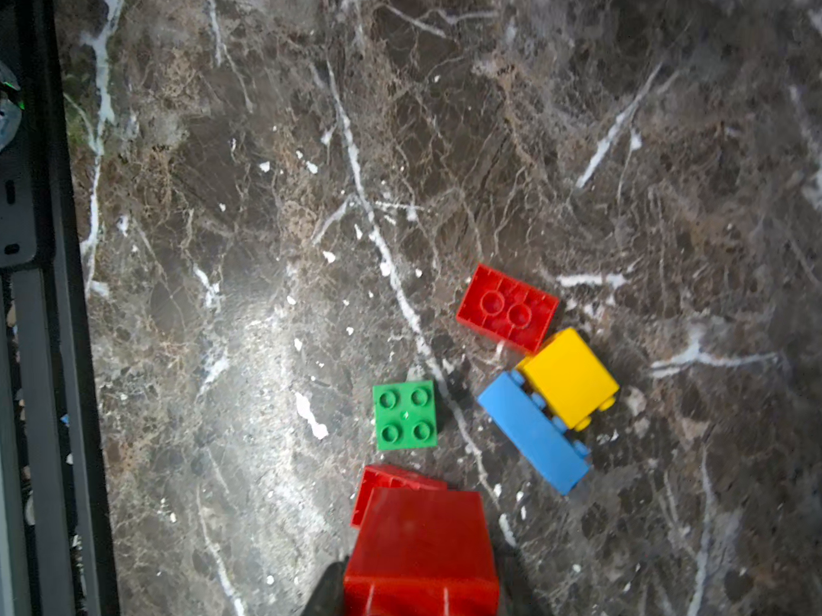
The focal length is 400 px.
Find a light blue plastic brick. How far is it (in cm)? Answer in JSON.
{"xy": [558, 456], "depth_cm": 20.4}
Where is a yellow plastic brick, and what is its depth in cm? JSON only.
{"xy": [566, 375], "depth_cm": 20.6}
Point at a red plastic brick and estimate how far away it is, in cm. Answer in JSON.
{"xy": [507, 311], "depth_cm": 22.0}
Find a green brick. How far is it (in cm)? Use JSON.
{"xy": [404, 402], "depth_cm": 20.5}
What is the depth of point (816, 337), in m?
0.228
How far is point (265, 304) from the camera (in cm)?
25.1
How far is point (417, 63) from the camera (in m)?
0.250
